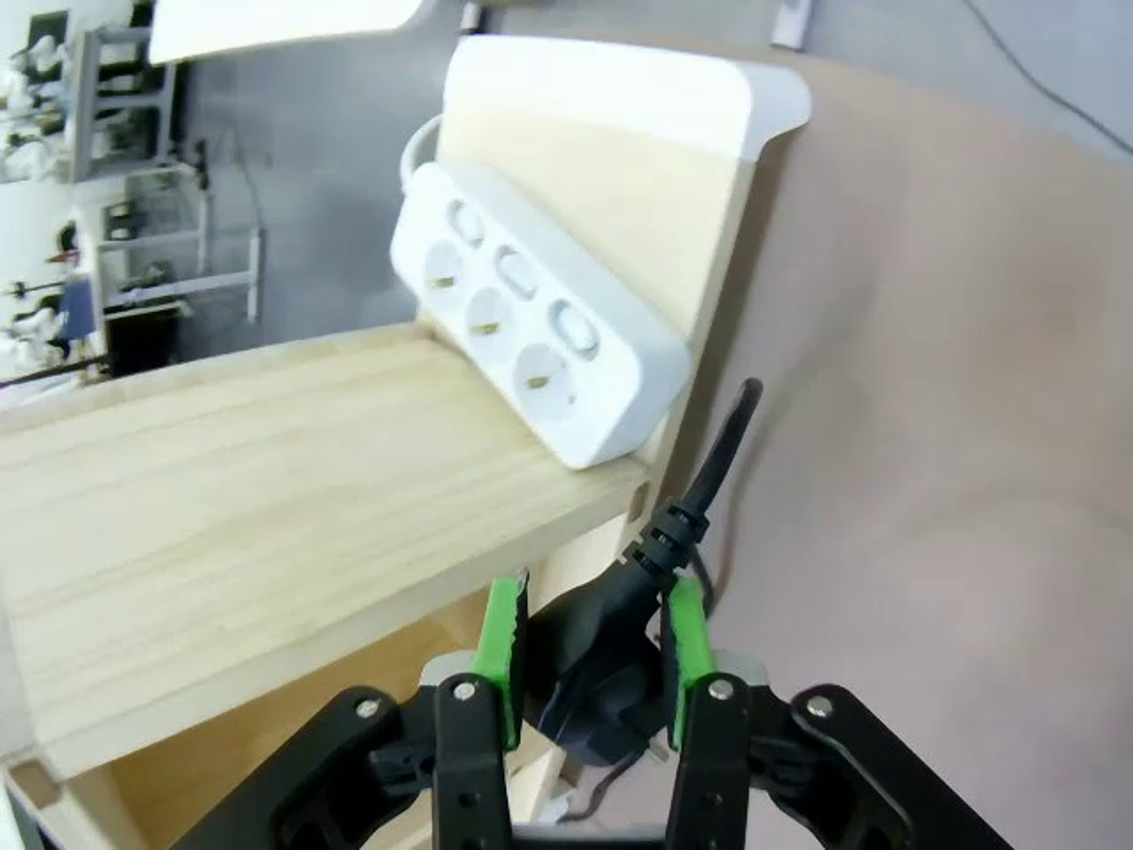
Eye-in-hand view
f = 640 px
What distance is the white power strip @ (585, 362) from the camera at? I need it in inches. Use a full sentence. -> From the lens, the white power strip @ (585, 362) is about 10.5 inches away.
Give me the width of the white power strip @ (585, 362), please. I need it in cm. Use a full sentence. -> To fit around the white power strip @ (585, 362), the fingers should spread 7.7 centimetres.
